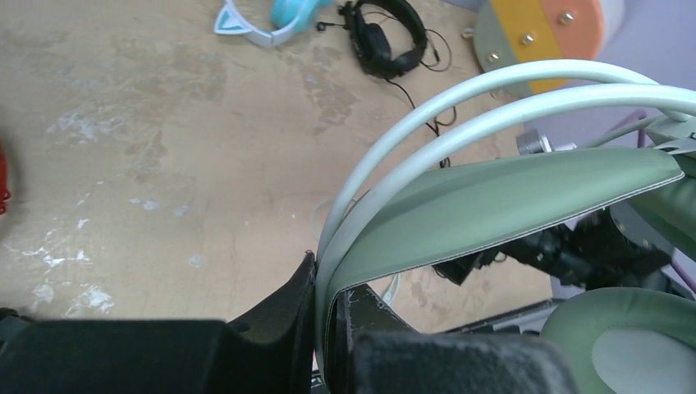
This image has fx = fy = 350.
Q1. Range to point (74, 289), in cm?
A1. approximately 39.8 centimeters

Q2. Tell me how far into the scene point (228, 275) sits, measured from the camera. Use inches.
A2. approximately 19.0 inches

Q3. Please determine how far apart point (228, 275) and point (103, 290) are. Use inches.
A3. approximately 5.6 inches

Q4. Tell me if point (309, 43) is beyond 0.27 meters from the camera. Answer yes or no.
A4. yes

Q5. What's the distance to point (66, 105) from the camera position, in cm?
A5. approximately 42.1 centimeters

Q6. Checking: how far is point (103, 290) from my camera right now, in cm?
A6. approximately 41.1 centimeters

